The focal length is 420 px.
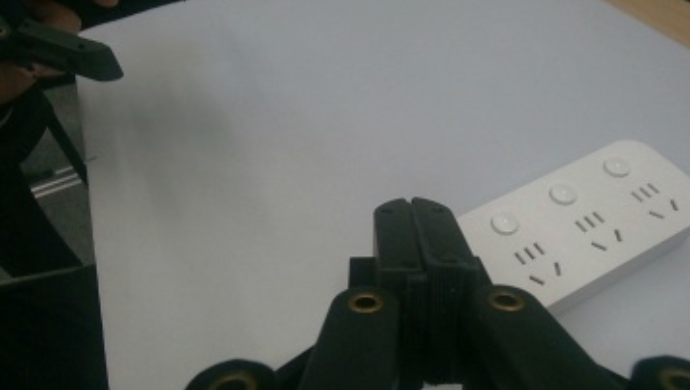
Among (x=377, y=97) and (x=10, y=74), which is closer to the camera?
(x=10, y=74)

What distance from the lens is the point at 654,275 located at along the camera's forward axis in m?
0.242

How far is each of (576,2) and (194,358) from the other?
48.1cm

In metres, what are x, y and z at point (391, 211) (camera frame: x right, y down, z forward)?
(0.012, 0.004, 0.105)

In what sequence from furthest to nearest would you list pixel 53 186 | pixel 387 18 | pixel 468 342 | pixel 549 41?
1. pixel 53 186
2. pixel 387 18
3. pixel 549 41
4. pixel 468 342

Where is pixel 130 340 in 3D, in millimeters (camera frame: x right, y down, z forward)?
(-126, 86, 248)

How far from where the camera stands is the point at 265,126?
0.354m

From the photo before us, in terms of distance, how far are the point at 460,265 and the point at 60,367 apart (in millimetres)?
329

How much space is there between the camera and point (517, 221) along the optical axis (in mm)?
236

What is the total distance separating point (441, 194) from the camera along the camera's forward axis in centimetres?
29.5

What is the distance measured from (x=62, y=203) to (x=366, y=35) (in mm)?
1265

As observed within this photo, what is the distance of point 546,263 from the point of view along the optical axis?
0.718 ft

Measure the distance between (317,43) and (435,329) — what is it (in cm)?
39.2

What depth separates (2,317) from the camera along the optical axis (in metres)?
0.331

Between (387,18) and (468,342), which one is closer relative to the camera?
(468,342)

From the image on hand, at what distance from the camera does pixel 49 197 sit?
52.50 inches

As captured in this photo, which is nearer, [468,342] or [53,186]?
[468,342]

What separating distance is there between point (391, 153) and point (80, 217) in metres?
1.258

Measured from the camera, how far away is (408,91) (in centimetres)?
36.5

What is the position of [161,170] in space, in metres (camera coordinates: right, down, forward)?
(-0.142, -0.019, 0.333)

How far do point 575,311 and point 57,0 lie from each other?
382mm

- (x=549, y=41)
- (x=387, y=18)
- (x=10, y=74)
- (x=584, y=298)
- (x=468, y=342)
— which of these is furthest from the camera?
(x=387, y=18)

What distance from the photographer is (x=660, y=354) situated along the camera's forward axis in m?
0.214
